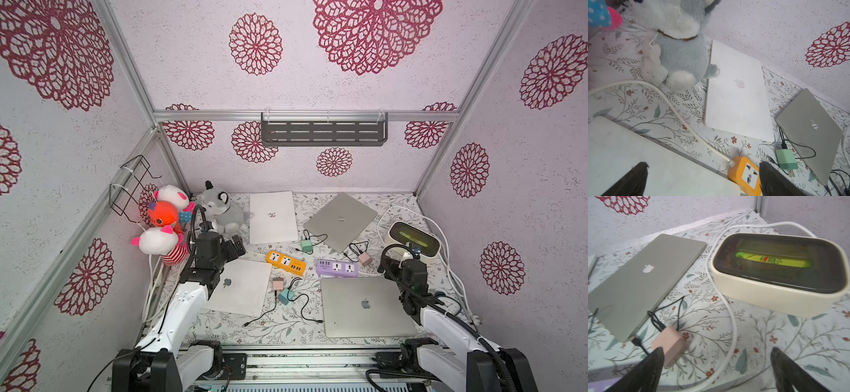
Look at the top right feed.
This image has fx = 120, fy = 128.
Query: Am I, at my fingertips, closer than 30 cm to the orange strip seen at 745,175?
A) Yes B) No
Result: A
